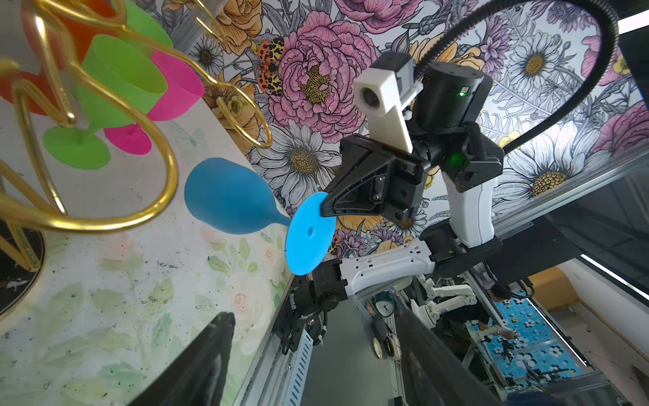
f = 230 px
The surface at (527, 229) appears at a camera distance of 77 cm.
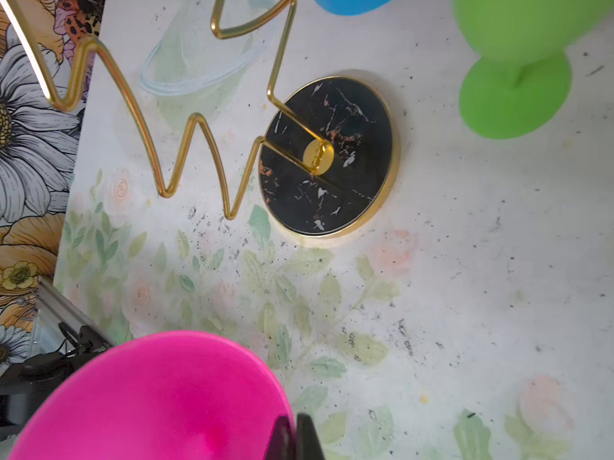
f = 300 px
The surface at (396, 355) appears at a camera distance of 28 cm.
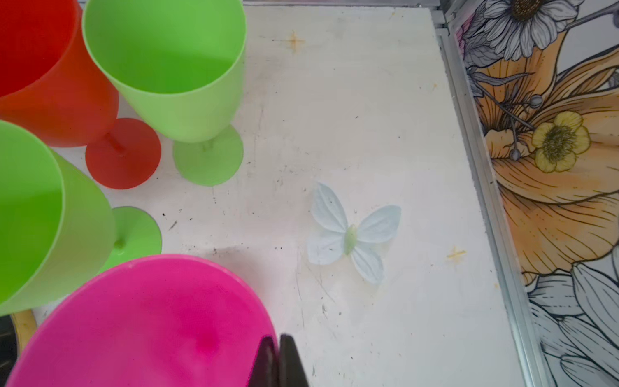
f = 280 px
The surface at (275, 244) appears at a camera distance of 29 cm.
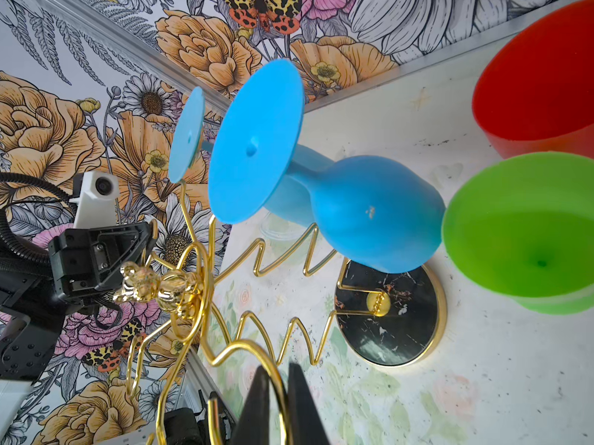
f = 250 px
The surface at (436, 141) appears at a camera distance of 39 cm.
